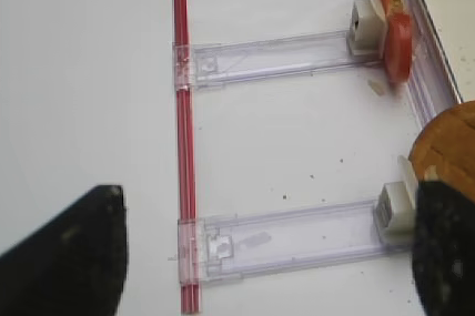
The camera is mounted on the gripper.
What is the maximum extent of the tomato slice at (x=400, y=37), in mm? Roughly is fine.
45
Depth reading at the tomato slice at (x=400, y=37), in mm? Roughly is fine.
345
